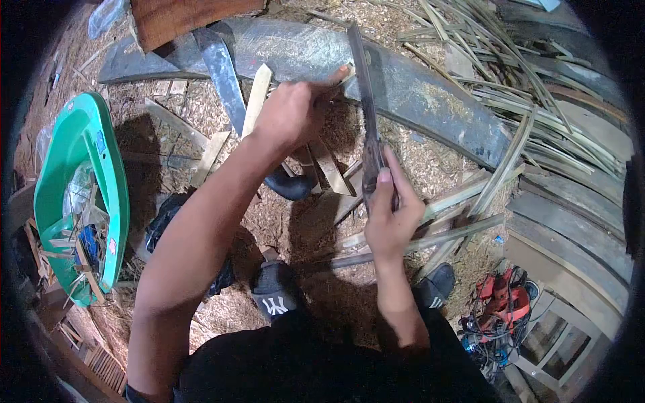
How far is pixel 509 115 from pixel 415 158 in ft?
1.106

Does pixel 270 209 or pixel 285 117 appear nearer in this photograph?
pixel 285 117

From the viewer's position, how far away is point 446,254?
43.9 cm

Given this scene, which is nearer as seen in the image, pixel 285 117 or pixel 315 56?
pixel 285 117

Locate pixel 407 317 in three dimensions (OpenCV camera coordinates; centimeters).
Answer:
(13.0, 17.4, 27.6)

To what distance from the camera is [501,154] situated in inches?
12.85

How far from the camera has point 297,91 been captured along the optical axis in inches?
8.62

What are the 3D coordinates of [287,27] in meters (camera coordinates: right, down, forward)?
(-0.059, -0.284, 0.228)

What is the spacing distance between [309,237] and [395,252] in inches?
8.22

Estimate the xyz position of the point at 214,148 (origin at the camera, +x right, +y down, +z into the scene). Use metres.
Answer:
(-0.198, -0.107, 0.320)

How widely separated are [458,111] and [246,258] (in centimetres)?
52.8

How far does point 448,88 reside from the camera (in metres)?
0.280

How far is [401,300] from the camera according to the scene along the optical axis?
27.3 cm

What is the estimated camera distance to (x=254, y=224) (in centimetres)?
39.7

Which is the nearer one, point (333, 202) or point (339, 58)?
point (339, 58)

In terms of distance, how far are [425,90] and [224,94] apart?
328 mm

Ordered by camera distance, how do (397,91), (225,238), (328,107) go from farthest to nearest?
1. (328,107)
2. (397,91)
3. (225,238)

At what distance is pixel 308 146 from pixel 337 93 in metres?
0.105

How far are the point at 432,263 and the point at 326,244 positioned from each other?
0.265 metres

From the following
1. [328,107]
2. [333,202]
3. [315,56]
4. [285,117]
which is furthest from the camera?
[333,202]

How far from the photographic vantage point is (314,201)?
38.8cm

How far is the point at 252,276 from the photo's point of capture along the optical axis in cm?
43.8

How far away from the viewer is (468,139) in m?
0.313
